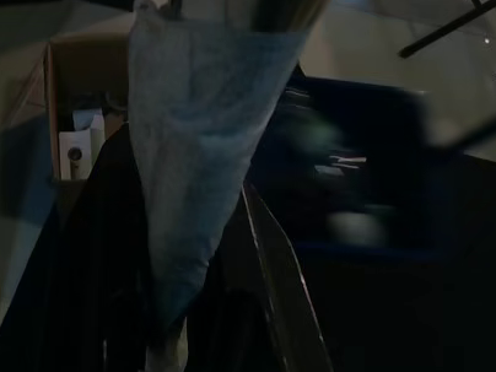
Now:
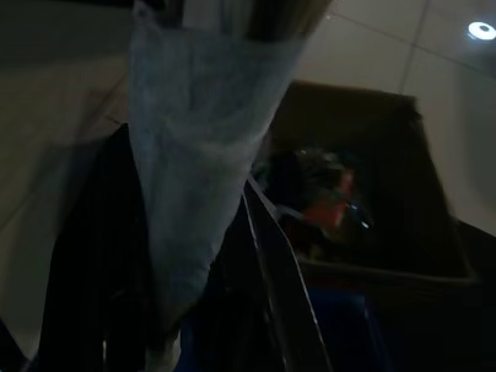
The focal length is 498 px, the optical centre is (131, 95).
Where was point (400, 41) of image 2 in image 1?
hidden
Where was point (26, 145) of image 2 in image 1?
out of view
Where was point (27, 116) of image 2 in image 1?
out of view
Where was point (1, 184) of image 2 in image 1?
out of view
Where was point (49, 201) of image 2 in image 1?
out of view
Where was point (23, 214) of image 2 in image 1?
out of view
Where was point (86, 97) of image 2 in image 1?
[5, 88]
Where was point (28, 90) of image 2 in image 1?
out of view
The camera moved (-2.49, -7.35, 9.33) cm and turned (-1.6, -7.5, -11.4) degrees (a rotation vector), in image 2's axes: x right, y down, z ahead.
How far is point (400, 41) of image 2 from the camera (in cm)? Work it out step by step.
In image 1: hidden, so can't triangulate
Estimated depth ≈ 95.7 cm
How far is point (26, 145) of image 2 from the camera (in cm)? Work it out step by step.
In image 1: out of view, so can't triangulate
Estimated depth ≈ 77.4 cm
